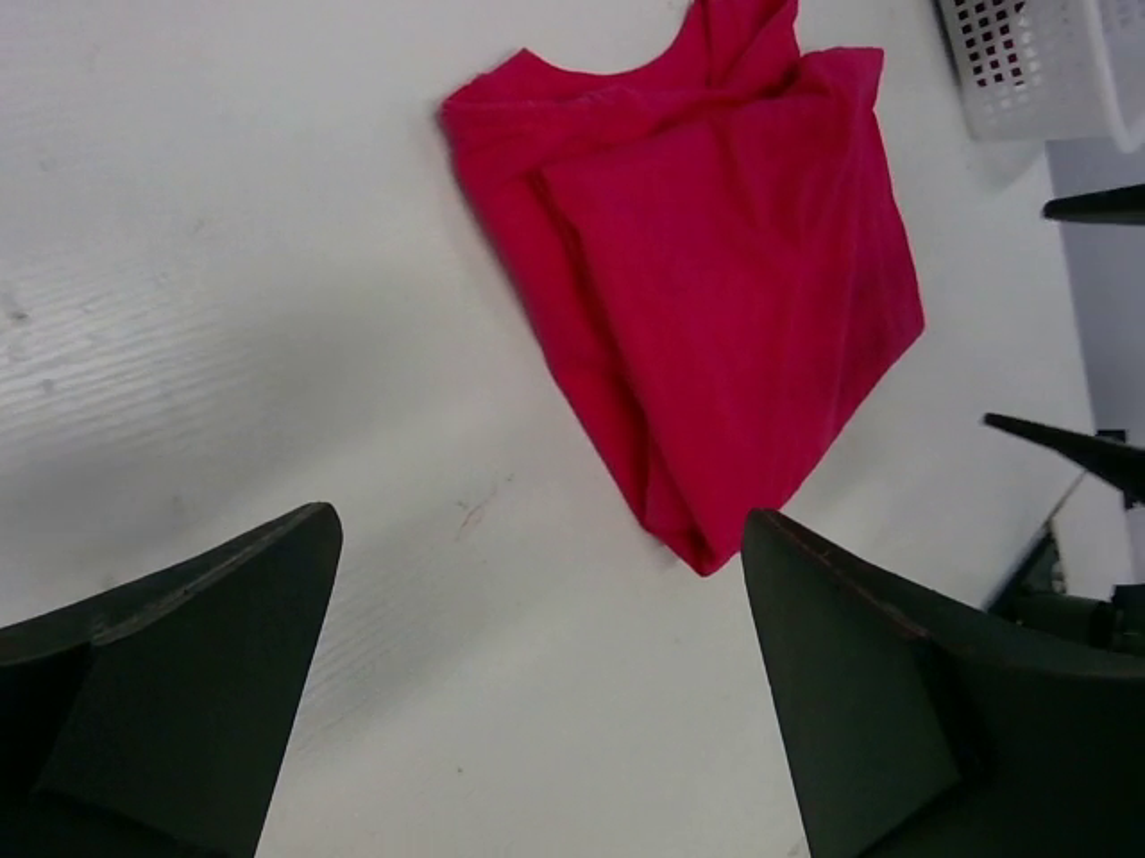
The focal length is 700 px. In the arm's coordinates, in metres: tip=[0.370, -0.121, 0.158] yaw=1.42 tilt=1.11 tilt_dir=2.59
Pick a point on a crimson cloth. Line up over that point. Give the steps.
Crimson cloth: pixel (689, 213)
Going straight down, the gripper lands at: (325, 510)
Error right in the picture ~ 0.147 m
Error up in the picture ~ 0.137 m
Picture right, in the arm's axes = (cos(yaw), sin(yaw)) = (cos(1.42), sin(1.42)) = (0.150, 0.989)
Picture up, in the arm's axes = (-sin(yaw), cos(yaw)) = (-0.989, 0.150)
Move = error right * picture right + error up * picture up = 0.147 * (0.150, 0.989) + 0.137 * (-0.989, 0.150) = (-0.113, 0.166) m
Target = tip + move = (0.370, -0.121) + (-0.113, 0.166) = (0.257, 0.045) m
Length of the move = sqrt((-0.113)**2 + 0.166**2) = 0.201 m
Lined up before the move (within 0.02 m)? 0.201 >= 0.02, so no
